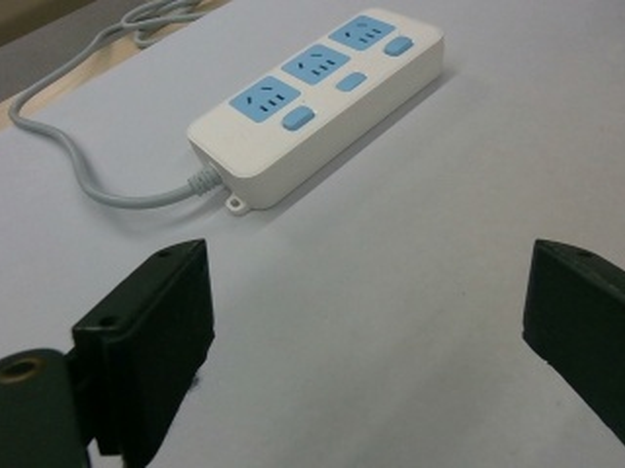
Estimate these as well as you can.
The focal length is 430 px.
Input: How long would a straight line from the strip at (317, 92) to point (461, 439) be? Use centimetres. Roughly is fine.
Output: Close to 20 cm.
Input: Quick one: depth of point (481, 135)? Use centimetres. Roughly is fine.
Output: The camera is 25 cm from point (481, 135).
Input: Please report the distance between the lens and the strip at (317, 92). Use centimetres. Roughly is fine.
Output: The strip at (317, 92) sits about 25 cm away.
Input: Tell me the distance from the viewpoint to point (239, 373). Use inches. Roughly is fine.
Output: Around 7 in.
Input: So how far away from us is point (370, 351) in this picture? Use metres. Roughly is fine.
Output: Maybe 0.18 m.
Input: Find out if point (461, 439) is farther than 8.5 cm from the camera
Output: Yes.
